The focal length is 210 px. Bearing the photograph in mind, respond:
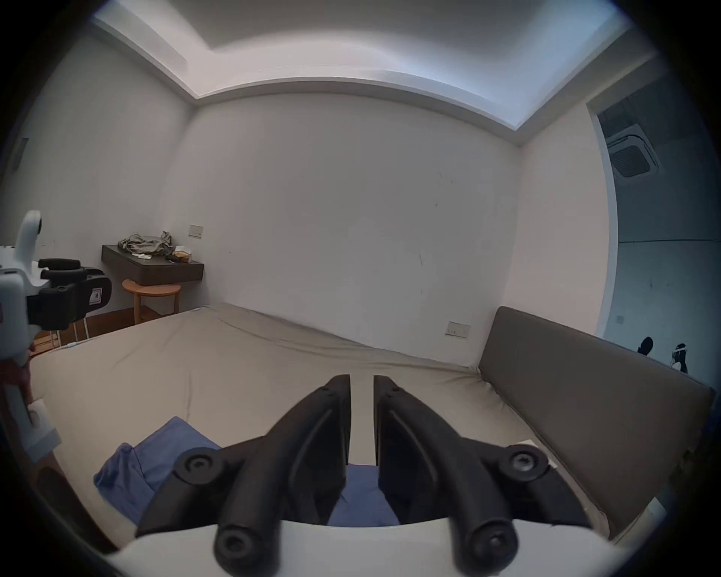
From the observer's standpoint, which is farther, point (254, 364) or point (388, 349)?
point (388, 349)

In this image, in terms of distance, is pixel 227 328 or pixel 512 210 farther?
pixel 512 210

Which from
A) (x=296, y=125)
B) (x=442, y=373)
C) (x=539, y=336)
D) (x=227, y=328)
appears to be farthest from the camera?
(x=296, y=125)

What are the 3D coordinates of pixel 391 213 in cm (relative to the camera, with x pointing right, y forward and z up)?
(20.7, 134.2, 49.5)

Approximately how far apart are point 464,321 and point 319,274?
105.9 centimetres

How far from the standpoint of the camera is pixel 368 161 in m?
1.312

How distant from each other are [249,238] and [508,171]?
6.762ft

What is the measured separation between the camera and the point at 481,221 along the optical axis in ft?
4.300

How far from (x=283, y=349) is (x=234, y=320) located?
43.6 centimetres

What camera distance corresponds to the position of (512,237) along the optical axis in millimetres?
1306

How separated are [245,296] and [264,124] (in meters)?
1.431

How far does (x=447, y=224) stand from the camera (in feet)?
4.357

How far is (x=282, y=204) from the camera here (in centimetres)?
137.3

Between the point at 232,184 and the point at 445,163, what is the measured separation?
162.7 centimetres

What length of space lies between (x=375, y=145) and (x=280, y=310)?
4.460 ft

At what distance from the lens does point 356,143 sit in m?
1.301

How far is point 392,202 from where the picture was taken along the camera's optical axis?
1334 mm

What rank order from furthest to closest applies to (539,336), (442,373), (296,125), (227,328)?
(296,125) → (442,373) → (227,328) → (539,336)

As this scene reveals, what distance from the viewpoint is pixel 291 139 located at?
1.318 metres

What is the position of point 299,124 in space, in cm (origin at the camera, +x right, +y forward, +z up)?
(-47.3, 130.2, 127.7)

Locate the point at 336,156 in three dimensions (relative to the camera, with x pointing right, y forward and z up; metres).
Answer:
(-0.167, 1.318, 0.939)

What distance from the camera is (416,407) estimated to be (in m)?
0.077

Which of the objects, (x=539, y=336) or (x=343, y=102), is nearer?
(x=539, y=336)
